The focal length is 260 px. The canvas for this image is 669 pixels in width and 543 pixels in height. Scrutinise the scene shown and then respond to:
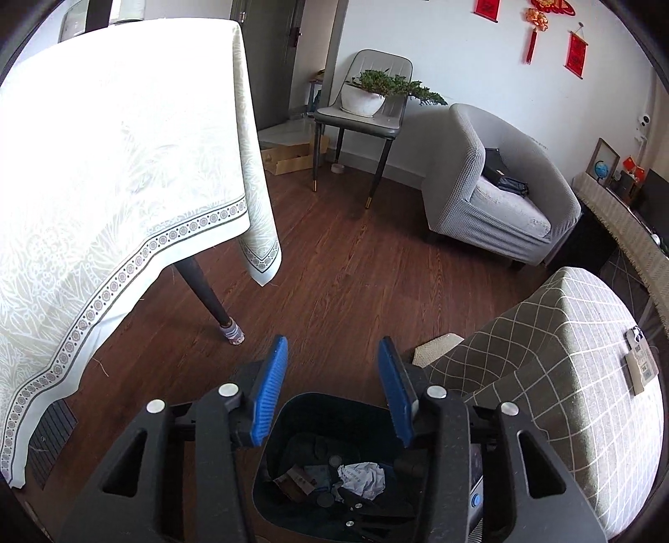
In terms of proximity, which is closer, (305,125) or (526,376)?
(526,376)

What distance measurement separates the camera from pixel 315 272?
91.0cm

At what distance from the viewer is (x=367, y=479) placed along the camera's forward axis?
0.714ft

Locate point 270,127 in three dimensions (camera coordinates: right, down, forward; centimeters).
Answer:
(-59.7, -144.4, 213.2)

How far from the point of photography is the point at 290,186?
1.312 metres

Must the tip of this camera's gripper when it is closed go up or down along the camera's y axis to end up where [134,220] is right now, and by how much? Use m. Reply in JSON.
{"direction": "up", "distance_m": 0.091}

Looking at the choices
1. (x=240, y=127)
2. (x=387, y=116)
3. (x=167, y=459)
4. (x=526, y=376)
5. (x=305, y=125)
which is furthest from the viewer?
(x=305, y=125)

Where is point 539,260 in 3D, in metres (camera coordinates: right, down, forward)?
(1.050, -0.083, 0.993)

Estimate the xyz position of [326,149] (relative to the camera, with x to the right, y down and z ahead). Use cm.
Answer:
(-3.8, -83.2, 154.2)

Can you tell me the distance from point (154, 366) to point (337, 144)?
1.488 metres

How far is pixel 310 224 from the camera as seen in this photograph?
1.102 meters

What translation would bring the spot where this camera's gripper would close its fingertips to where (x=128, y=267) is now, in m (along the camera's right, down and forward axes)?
(-0.214, -0.044, 0.078)

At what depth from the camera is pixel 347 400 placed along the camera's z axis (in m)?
0.350

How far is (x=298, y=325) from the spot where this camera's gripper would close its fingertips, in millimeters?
640

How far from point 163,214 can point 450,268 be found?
1087 millimetres

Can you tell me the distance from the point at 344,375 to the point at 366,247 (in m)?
0.557

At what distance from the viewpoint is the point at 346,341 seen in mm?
740

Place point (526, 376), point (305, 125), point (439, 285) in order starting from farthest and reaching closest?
1. point (305, 125)
2. point (439, 285)
3. point (526, 376)

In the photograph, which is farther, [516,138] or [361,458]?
[516,138]

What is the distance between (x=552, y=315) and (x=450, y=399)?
285mm

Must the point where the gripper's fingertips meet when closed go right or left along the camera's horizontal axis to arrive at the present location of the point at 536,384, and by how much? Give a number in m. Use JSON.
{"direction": "right", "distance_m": 0.213}

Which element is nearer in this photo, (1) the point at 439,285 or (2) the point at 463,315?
(2) the point at 463,315

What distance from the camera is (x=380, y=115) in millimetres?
1156

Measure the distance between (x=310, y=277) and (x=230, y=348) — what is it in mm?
368

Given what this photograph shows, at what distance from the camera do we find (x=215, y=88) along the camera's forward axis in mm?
198

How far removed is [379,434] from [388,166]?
4.948 ft

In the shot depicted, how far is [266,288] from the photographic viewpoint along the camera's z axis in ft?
2.711
